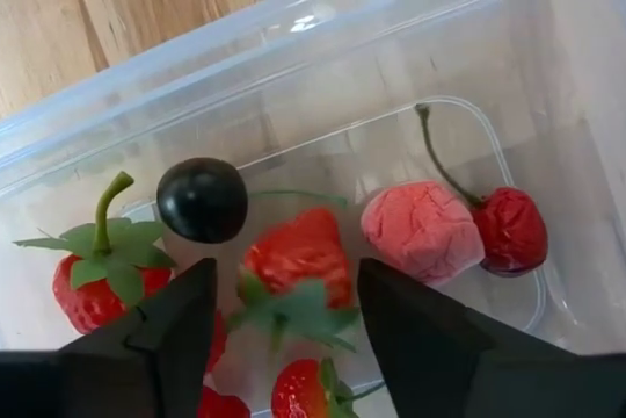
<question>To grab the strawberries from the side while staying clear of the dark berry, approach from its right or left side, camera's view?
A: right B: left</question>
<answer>A</answer>
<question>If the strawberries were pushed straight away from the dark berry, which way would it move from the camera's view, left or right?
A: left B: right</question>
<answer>B</answer>
